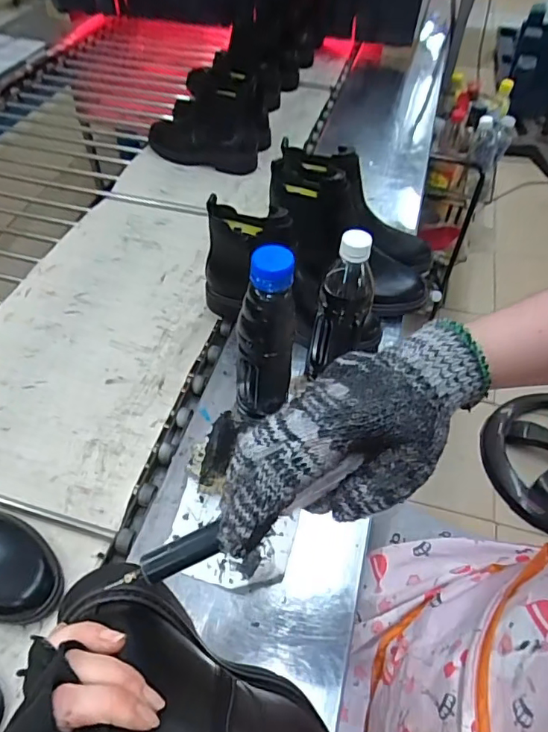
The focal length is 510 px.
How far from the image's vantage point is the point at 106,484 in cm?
58.9

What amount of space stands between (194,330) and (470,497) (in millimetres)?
942

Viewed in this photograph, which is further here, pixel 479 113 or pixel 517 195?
pixel 517 195

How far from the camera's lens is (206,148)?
3.354 feet

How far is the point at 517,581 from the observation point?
403mm

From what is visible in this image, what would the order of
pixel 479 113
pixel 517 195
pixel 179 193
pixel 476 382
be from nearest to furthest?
pixel 476 382 → pixel 179 193 → pixel 479 113 → pixel 517 195

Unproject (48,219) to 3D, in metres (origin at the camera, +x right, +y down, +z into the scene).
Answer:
(-0.412, -0.266, 0.924)

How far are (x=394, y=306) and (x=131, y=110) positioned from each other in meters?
0.901

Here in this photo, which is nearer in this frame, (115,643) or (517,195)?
(115,643)

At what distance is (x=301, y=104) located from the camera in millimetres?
1250

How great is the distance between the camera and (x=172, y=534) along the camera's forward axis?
0.518m

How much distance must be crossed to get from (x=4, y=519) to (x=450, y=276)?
1.371m

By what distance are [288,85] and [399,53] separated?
329 millimetres

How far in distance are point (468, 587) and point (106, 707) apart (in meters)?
0.339

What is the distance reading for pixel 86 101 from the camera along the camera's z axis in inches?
50.95

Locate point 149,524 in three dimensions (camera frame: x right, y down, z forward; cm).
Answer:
(-13.1, 16.7, 52.5)

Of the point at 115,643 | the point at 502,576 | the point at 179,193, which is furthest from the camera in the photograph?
the point at 179,193

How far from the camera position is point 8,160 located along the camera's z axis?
41.88 inches

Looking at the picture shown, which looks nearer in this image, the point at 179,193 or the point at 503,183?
the point at 179,193

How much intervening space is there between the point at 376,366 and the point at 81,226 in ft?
2.585

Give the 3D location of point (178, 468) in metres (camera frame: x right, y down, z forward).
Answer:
(-0.109, 0.117, 0.574)

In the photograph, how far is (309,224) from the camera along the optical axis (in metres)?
0.713

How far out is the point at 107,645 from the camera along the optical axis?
0.250 metres
